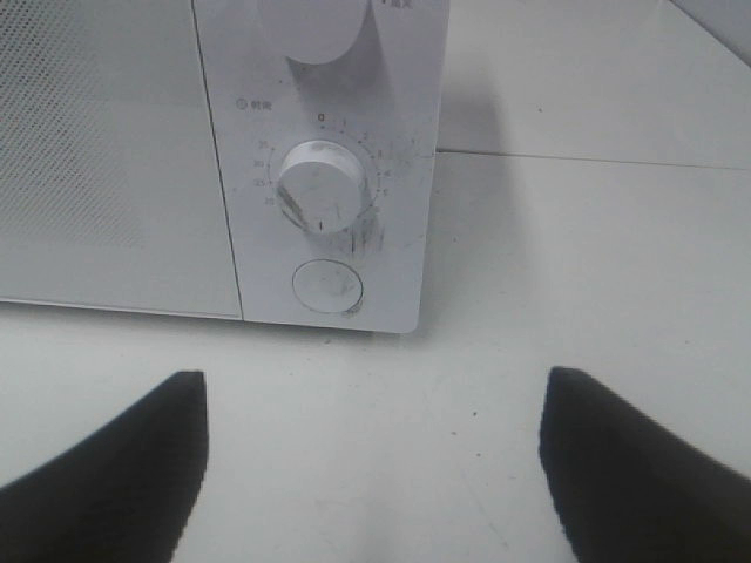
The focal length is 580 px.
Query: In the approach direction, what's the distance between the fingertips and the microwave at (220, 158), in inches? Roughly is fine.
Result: Roughly 6 in
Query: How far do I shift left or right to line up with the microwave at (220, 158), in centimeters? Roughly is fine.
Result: 6 cm left
